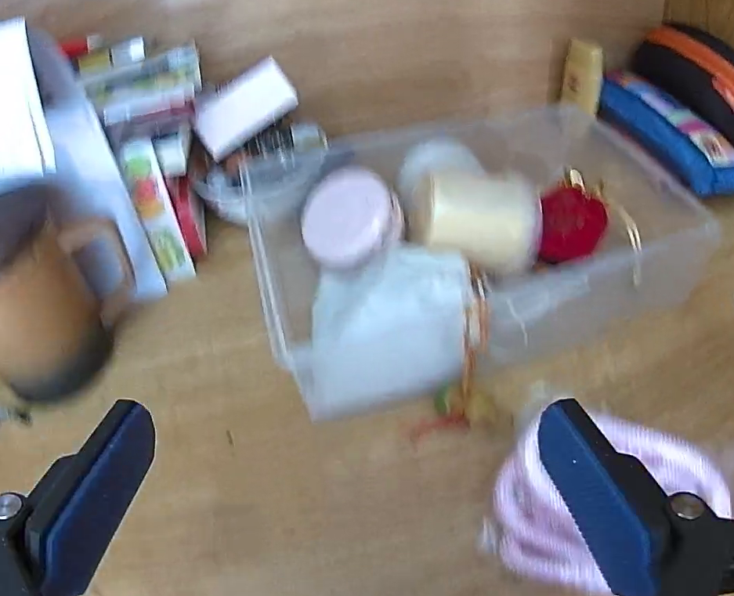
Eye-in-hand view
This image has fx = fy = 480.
Prompt: depth of pixel (231,180)
Report lengths in cm.
Response: 31.7 cm

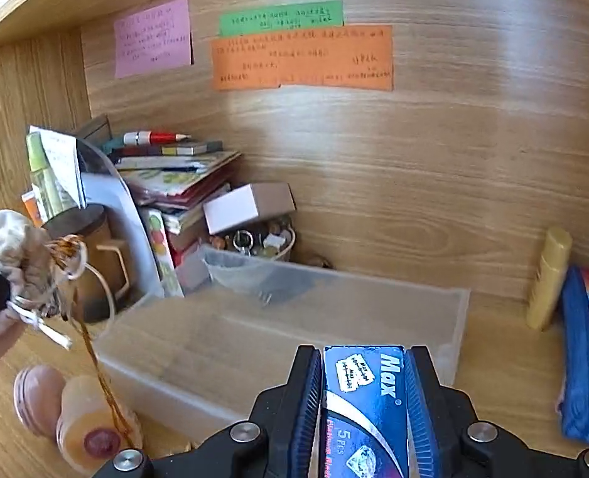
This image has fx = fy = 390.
Prompt: depth of the small blue box @ (365,418)
Report lengths in cm.
Response: 10.3 cm

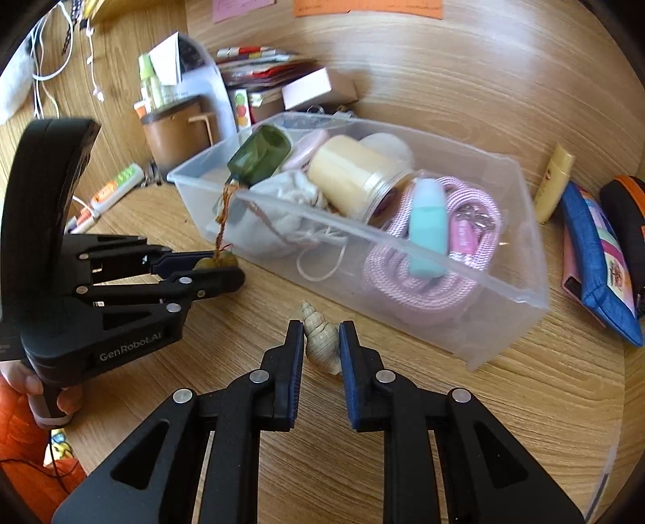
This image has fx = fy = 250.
Prompt: depth of the beige spiral shell @ (321,343)
Report lengths in cm.
Response: 11.5 cm

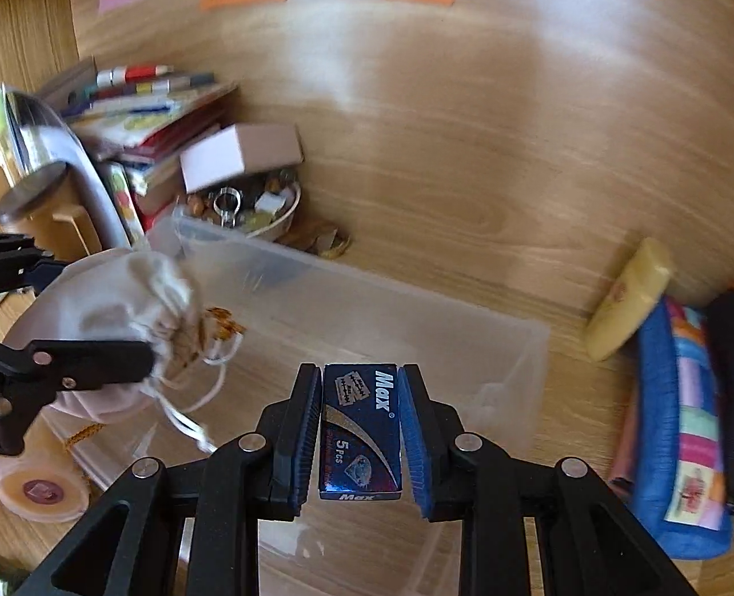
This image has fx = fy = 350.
Prompt: depth of pixel (461,191)
Report lengths in cm.
Response: 25.2 cm

